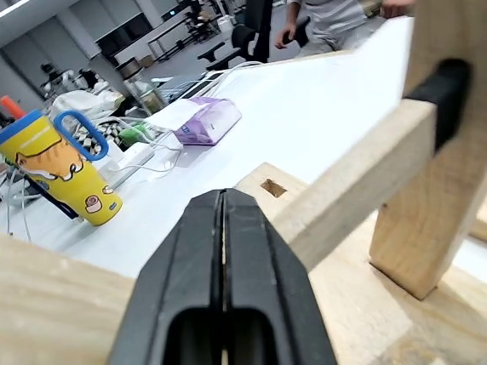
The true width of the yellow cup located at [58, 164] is 0.13 m.
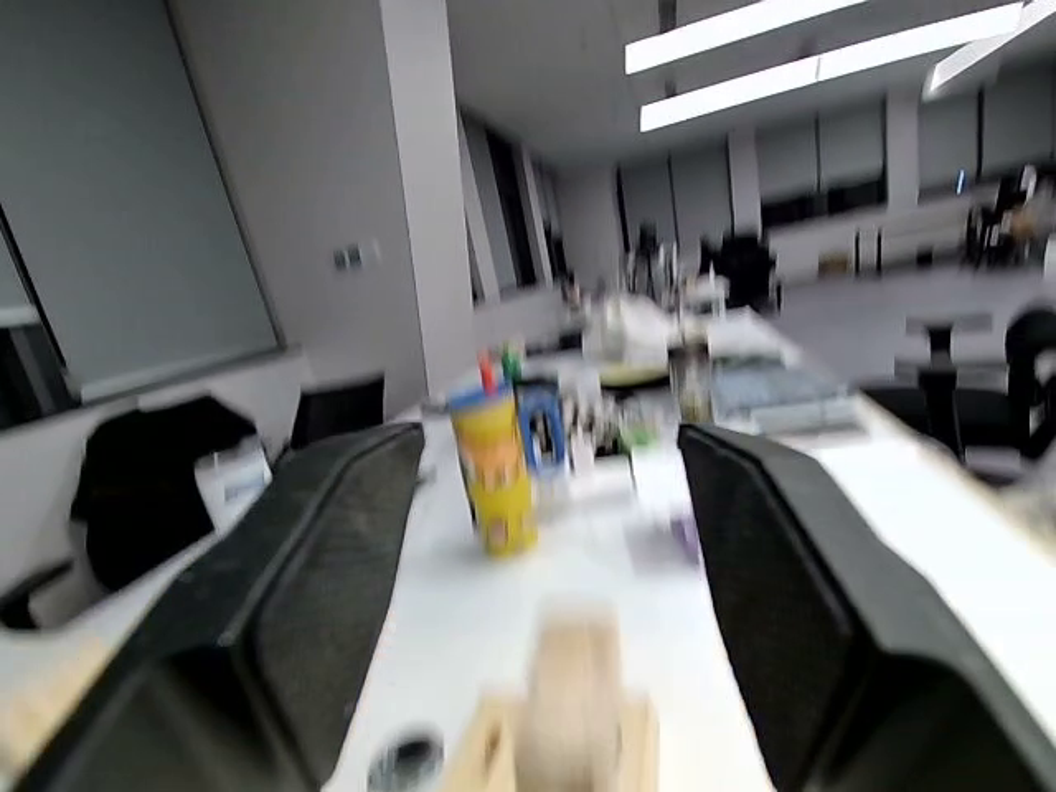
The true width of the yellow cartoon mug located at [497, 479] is 0.08 m.
